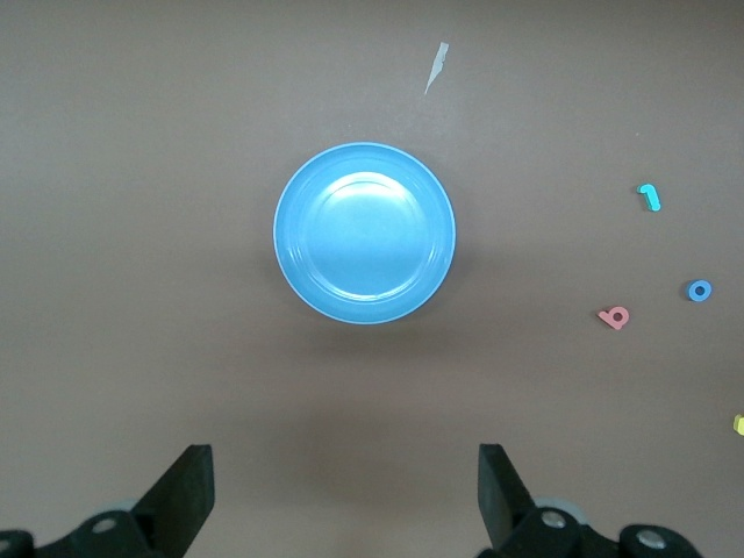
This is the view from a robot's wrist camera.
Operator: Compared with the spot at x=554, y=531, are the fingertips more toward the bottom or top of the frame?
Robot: top
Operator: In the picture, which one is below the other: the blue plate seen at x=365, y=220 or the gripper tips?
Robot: the gripper tips
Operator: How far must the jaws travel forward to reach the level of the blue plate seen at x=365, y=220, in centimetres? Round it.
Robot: 35 centimetres
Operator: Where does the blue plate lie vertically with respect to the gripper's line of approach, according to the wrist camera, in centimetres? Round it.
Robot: up: 10 centimetres
